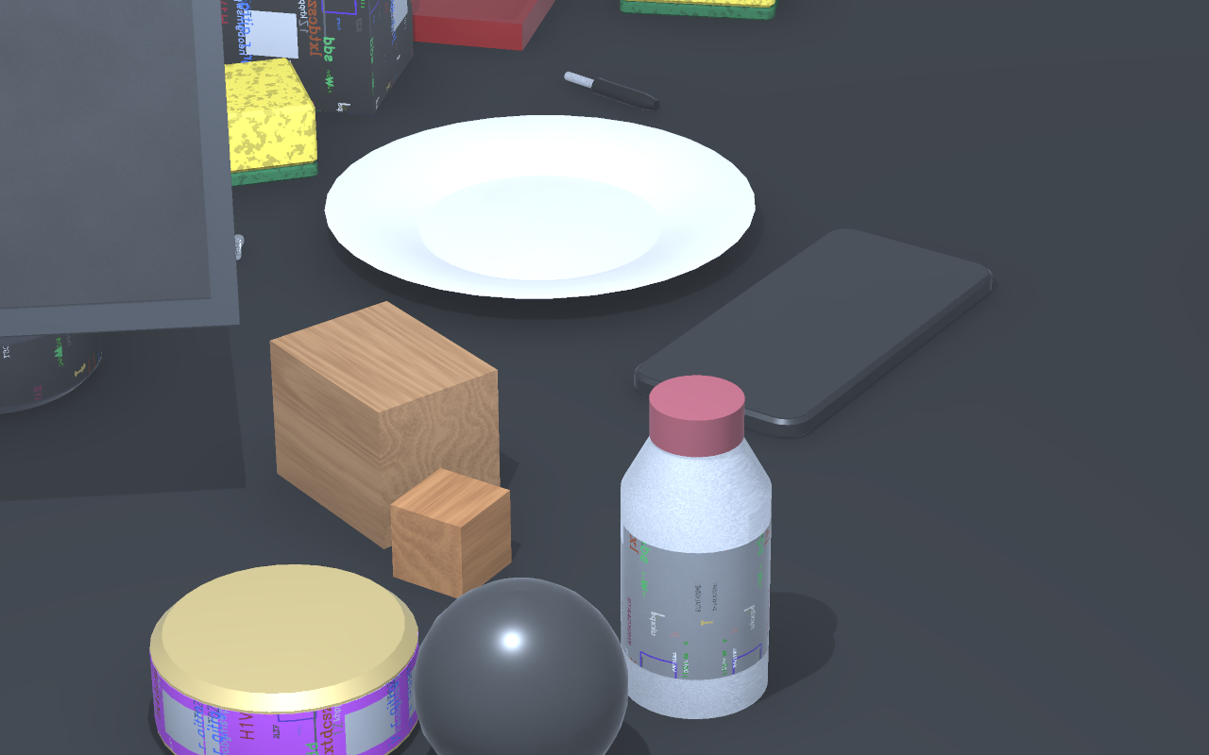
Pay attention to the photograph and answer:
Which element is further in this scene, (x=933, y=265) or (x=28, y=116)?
(x=933, y=265)

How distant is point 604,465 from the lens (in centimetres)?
127.8

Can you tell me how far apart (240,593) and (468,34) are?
0.542m

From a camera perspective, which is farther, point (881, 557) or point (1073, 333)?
point (1073, 333)

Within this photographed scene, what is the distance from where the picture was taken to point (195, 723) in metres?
1.093

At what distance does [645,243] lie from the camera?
4.696ft

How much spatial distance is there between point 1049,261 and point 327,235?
29.5 centimetres

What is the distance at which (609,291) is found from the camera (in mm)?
1369

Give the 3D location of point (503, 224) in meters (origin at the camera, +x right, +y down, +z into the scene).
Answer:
(-0.041, -0.063, 1.448)

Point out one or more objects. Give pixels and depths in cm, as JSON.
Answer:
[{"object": "phone", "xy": [822, 327], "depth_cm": 135.6}, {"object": "bottle", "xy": [695, 556], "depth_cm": 110.3}]

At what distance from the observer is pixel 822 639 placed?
1174 mm

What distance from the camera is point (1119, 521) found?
1.241m

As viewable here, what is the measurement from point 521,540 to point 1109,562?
0.204 meters

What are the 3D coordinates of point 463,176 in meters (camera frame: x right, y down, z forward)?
(-0.059, -0.085, 1.484)

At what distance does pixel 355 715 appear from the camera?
3.578 feet

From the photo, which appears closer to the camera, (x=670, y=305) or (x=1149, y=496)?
(x=1149, y=496)

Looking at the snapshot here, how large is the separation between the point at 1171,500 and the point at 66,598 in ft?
1.280

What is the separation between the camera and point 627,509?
1.111 meters
